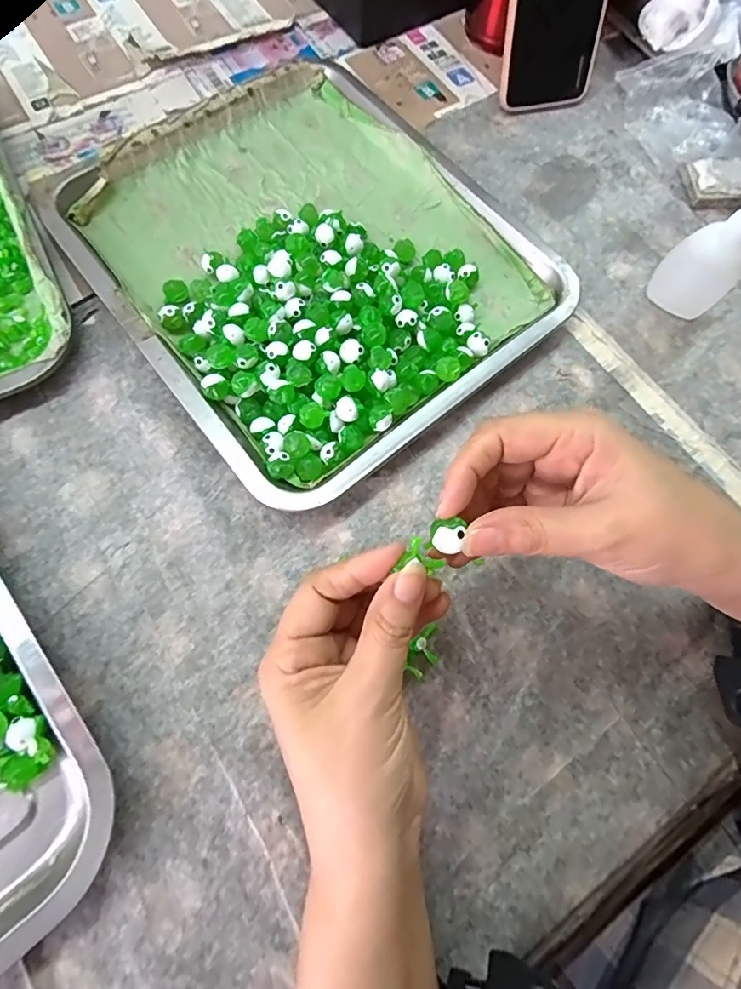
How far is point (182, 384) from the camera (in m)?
0.327
